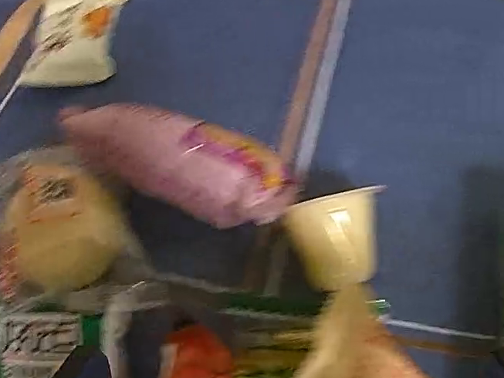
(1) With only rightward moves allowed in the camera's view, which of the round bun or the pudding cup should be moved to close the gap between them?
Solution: The round bun.
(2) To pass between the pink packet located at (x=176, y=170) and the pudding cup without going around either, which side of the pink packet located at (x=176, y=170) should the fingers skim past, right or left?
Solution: Right.
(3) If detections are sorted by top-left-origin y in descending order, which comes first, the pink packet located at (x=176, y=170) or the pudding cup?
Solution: The pudding cup.
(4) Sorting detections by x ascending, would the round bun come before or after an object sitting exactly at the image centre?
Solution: Before.
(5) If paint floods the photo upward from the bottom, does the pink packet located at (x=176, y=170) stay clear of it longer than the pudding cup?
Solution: Yes.
